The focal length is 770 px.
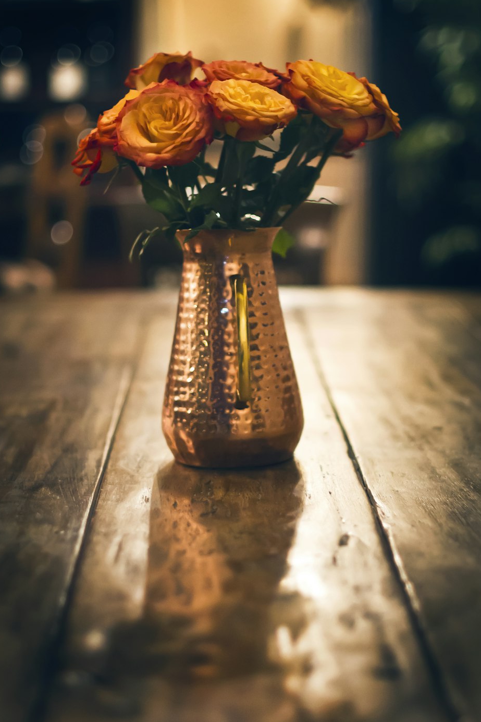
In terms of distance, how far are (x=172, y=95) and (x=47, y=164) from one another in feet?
7.37

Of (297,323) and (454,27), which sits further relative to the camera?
(454,27)

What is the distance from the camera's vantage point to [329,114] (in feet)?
1.96

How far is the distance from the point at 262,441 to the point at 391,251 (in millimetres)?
3875

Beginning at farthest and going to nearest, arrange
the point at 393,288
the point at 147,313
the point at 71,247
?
the point at 393,288
the point at 71,247
the point at 147,313

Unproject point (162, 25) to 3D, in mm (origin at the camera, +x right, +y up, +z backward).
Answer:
(-462, 1993, -4554)

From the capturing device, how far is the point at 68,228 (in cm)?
284

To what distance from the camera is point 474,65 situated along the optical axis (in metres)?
3.55

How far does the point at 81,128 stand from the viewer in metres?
2.59

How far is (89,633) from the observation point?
16.7 inches

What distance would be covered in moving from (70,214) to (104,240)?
2.30 m

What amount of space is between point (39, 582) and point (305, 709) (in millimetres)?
207

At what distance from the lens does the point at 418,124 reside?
13.5 ft

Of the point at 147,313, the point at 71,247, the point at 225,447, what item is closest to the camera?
the point at 225,447

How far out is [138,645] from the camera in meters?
0.41

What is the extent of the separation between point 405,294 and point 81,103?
10.9 feet

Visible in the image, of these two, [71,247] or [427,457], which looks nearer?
[427,457]

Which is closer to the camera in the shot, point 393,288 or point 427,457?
point 427,457

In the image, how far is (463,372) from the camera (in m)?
1.08

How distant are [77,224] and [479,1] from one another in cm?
216

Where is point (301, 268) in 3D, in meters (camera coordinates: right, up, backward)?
(0.17, 0.26, -2.18)

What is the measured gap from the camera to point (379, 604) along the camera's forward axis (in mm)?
454

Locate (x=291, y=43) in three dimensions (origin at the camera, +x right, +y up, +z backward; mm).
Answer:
(310, 1931, -4654)
